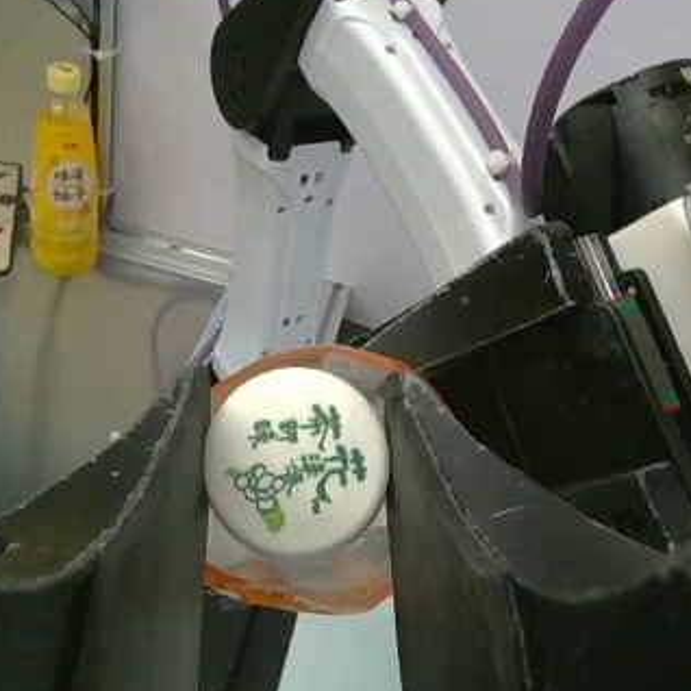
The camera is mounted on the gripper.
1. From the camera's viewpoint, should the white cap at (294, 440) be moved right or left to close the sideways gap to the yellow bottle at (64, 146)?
Left
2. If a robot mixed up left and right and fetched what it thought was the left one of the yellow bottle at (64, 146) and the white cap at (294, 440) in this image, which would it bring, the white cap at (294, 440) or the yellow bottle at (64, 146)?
The white cap
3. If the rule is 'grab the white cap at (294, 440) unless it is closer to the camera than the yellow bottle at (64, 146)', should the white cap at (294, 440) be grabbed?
No
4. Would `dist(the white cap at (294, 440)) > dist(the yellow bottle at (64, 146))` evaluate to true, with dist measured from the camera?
No
